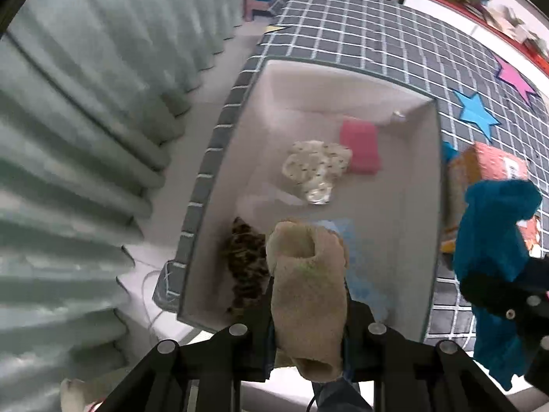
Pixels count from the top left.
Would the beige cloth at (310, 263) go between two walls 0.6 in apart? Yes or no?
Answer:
no
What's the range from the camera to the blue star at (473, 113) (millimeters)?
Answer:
342 mm
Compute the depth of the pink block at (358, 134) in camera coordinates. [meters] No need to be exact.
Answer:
0.29 m
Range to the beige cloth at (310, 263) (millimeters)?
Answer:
95 mm
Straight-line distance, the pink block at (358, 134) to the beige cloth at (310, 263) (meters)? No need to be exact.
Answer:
0.25 m
